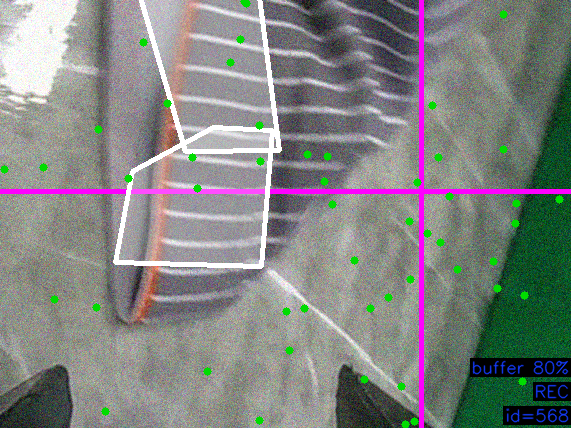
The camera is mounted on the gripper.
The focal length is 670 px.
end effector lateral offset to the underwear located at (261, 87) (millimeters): right by 15
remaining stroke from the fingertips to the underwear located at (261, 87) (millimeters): 69
